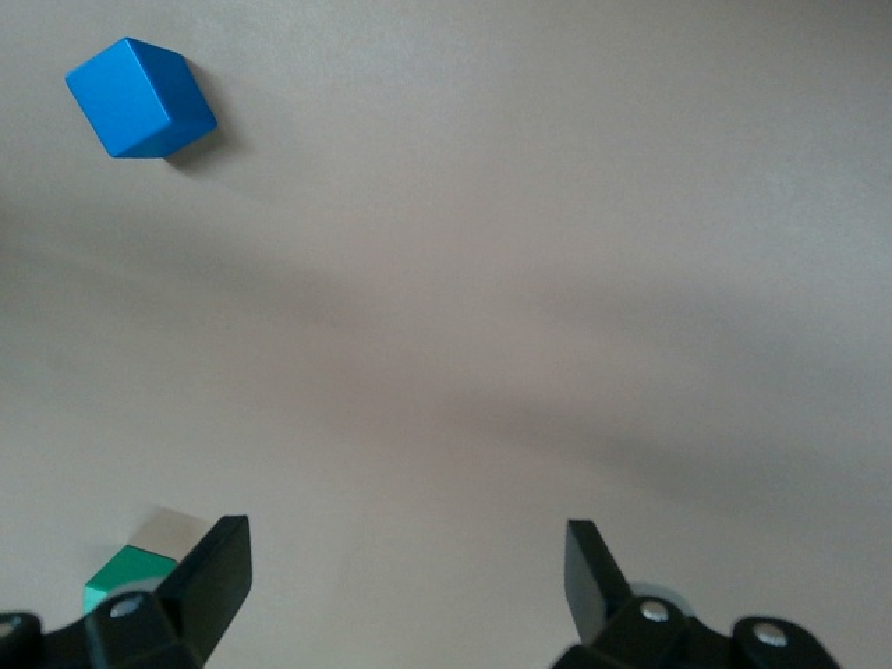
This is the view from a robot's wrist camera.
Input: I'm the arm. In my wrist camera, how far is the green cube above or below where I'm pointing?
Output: 176 millimetres down
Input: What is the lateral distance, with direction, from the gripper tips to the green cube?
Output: 256 millimetres left
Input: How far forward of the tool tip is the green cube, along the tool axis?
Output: roughly 274 millimetres
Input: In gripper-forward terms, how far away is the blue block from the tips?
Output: roughly 167 millimetres
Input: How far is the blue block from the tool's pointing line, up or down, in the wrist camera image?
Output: 179 millimetres up
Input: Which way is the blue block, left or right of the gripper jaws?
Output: left
